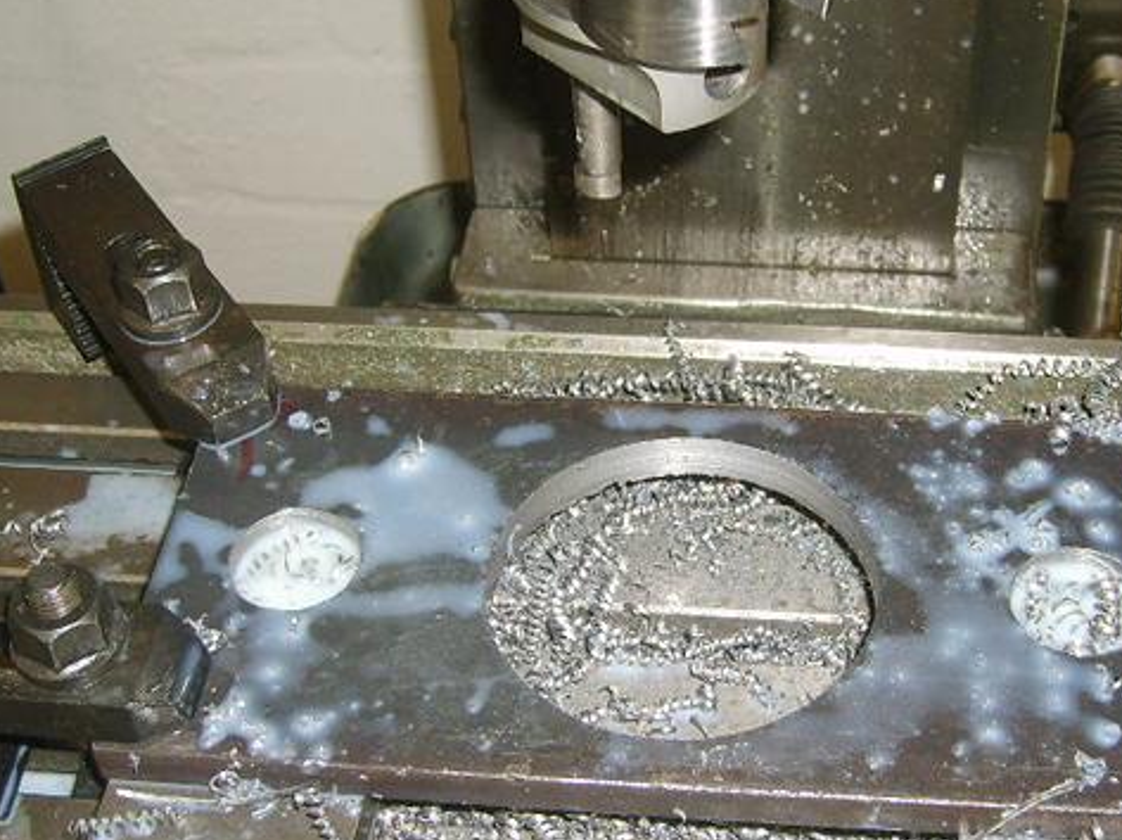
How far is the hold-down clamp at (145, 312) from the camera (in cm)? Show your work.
Endpoints: (33, 166), (245, 439)
Actual span ≈ 9.0 cm
Span in the image = √((245 − 33)² + (439 − 166)²) = 346 px
Focal length ≈ 1920 px
Distance from the camera = focal length × actual span ÷ span in the image = 1920 × 9.0 ÷ 346 = 49.9 cm
